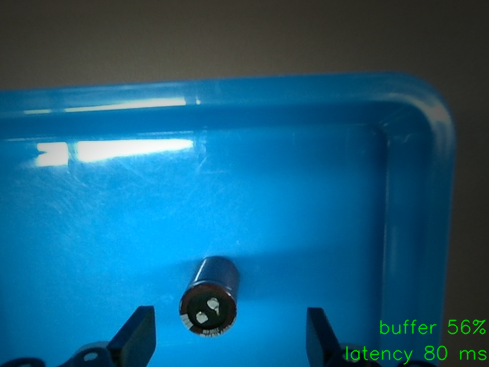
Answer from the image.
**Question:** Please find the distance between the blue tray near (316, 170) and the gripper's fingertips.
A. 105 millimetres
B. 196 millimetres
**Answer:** A

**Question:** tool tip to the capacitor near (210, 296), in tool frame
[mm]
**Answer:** Left: 10 millimetres, up: 18 millimetres, forward: 1 millimetre

